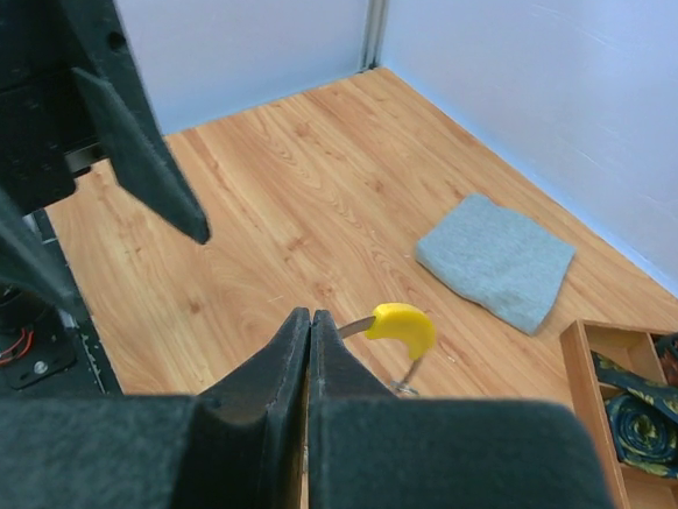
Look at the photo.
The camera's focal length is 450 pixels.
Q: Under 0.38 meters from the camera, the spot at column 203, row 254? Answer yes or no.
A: No.
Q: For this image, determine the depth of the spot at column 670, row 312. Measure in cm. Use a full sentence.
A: The spot at column 670, row 312 sits 64 centimeters from the camera.
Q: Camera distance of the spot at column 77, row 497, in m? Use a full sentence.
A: The spot at column 77, row 497 lies at roughly 0.03 meters from the camera.
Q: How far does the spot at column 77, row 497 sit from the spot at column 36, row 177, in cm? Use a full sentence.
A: The Euclidean distance from the spot at column 36, row 177 to the spot at column 77, row 497 measures 20 centimeters.
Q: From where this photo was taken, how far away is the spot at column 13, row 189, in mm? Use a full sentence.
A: From the lens, the spot at column 13, row 189 is about 184 millimeters away.
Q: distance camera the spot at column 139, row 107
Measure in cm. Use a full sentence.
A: The spot at column 139, row 107 has a depth from the camera of 17 centimeters.
